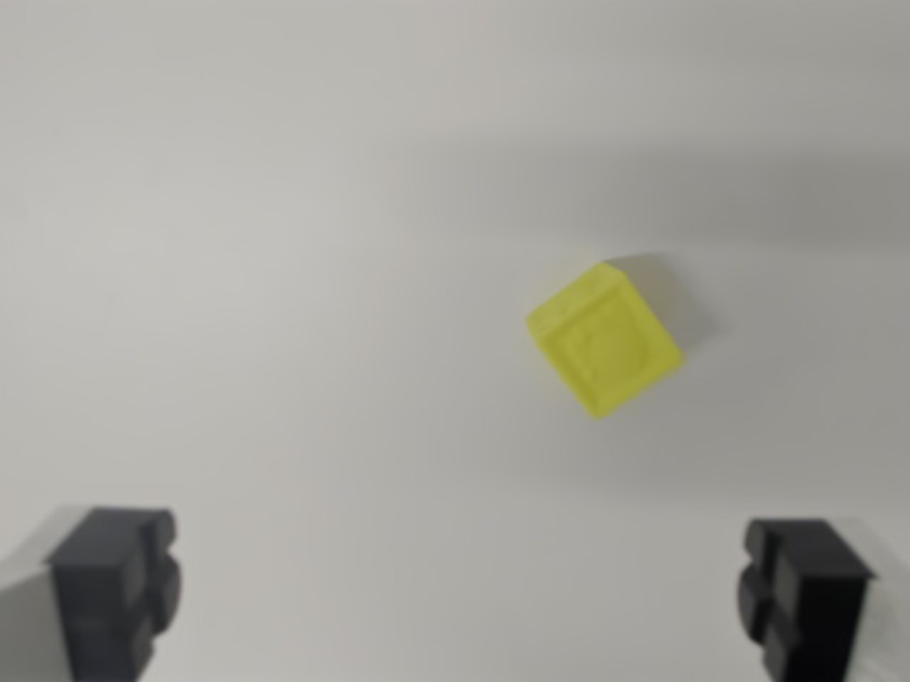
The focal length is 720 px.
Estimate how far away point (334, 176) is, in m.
0.384
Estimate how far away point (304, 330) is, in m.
0.401
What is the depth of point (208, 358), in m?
0.405
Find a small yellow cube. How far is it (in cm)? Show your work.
Location: (599, 333)
Opposite edges: (566, 288), (641, 392)
Apparent span = √((641 − 566)² + (392 − 288)²) = 128 px
Physical span ≈ 6.7 cm
Depth = focal length × physical span / apparent span = 720 × 6.7 / 128 = 37.7 cm
